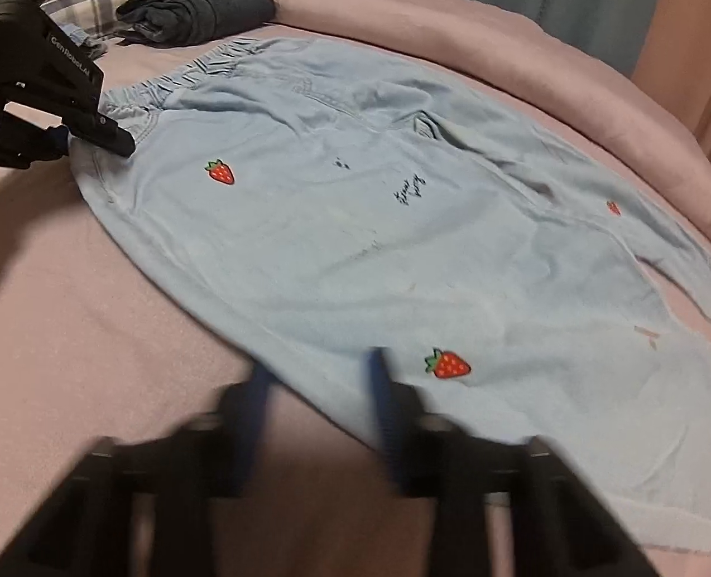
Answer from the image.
Depth-wise, which is further back, the point at (214, 260) or the pale blue strawberry-patched denim pants seen at (378, 221)?
pale blue strawberry-patched denim pants seen at (378, 221)
From this vantage point, how far off is the point at (239, 360), in millimeters? No need to be exact. Digits only.
110
What's the depth to the point at (389, 123), in millimeters? No need to be exact. Digits only.
232
Measure the straight-line distance from the pink bed seen at (43, 326) to the pale blue strawberry-patched denim pants seen at (378, 221). [millimeters] No need to be exact. Digits only.
162
